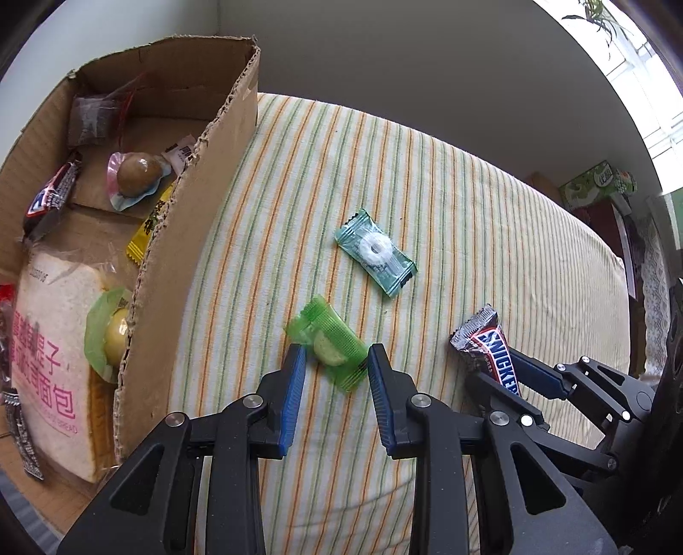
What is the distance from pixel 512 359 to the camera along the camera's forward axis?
0.424ft

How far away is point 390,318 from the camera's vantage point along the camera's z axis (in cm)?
13.2

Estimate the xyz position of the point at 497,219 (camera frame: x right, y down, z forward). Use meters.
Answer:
(0.123, -0.049, 0.167)

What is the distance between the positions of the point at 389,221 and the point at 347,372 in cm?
8.5

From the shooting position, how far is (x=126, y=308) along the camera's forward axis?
9.6 centimetres

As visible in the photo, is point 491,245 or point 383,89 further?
point 383,89

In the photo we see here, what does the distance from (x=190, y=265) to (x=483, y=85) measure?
667 mm

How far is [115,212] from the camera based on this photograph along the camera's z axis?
10.8 cm

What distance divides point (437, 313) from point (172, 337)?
0.136 meters

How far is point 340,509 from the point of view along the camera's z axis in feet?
0.333

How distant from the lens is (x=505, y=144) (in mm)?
547

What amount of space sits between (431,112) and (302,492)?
28.75 inches

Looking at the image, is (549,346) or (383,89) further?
(383,89)

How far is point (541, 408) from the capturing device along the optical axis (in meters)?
0.144

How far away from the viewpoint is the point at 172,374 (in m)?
0.102

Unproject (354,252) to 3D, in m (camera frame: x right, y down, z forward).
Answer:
(0.010, -0.016, 0.132)

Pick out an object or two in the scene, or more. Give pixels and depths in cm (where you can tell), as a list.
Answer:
- teal wrapped ring candy (376, 252)
- open cardboard box (187, 239)
- green wrapped candy (330, 344): 11.7 cm
- bread pack (51, 342)

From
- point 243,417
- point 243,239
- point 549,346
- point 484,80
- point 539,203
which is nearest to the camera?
point 243,417
